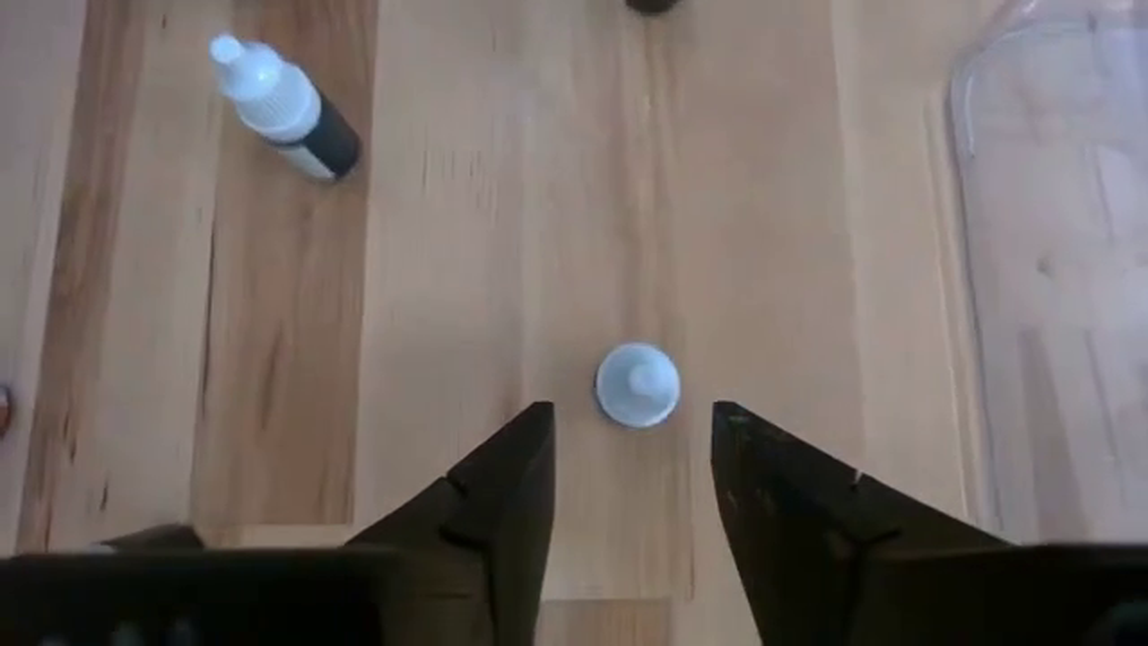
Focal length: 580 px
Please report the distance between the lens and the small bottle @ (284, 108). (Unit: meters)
0.131 m
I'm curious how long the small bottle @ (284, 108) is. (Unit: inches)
1.8 in
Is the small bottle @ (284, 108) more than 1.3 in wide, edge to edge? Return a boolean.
False
